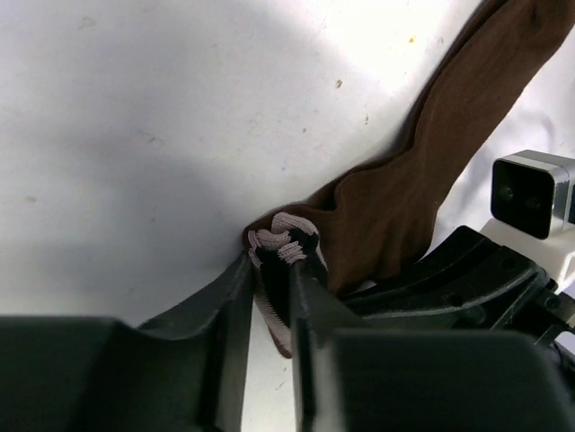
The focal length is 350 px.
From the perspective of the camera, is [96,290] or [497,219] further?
[497,219]

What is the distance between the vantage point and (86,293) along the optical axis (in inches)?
4.57

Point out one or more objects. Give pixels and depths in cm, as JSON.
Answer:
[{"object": "cuff", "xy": [269, 285], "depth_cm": 14.4}]

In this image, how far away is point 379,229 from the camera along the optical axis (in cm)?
19.1

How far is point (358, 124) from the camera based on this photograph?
0.512ft

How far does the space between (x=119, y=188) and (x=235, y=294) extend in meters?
0.049

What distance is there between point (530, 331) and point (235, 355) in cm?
16.3

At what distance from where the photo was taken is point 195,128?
0.371 feet

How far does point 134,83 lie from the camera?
9.7cm

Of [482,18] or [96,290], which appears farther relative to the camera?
[482,18]

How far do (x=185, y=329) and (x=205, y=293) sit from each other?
0.027m

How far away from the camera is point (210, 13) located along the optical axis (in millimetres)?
100

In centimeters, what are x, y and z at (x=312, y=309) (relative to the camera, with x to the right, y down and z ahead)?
(0.6, 2.2, 8.7)

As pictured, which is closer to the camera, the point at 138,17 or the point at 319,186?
the point at 138,17

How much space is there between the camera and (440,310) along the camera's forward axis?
172 mm

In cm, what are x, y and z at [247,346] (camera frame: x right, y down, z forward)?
(-1.4, 4.7, 12.8)

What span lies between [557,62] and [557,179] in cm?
12.1

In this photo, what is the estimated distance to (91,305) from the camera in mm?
119
